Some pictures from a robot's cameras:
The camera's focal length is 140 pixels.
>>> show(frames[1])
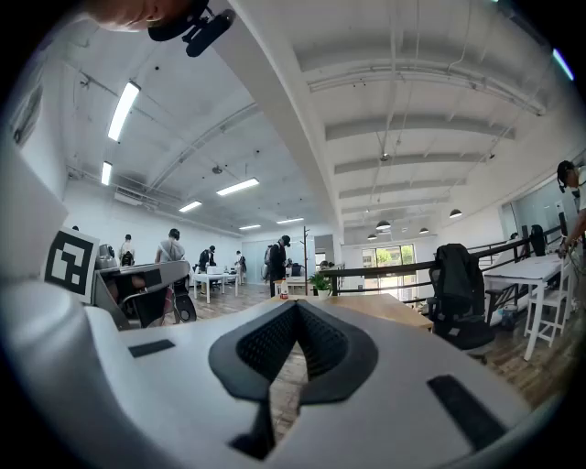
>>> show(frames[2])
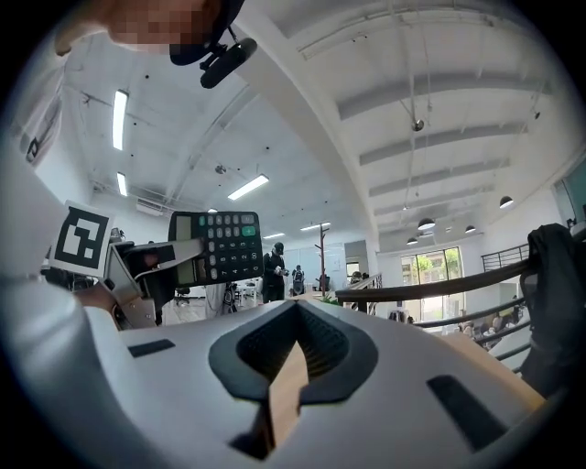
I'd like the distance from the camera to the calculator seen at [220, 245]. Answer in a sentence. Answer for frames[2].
The picture puts the calculator seen at [220, 245] at a depth of 0.22 m.
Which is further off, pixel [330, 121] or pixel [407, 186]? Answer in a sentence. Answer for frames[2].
Of pixel [330, 121] and pixel [407, 186], the one with the larger depth is pixel [407, 186].
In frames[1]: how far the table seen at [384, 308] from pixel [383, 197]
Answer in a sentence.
The straight-line distance between the table seen at [384, 308] and pixel [383, 197] is 5.86 m.
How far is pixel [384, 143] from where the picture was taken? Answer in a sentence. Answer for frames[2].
From where the picture was taken, pixel [384, 143] is about 2.63 m away.
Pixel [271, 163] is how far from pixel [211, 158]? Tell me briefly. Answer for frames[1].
Going straight from pixel [211, 158] to pixel [271, 163] covers 1.63 m.
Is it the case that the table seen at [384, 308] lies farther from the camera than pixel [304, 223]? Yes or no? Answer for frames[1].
No.
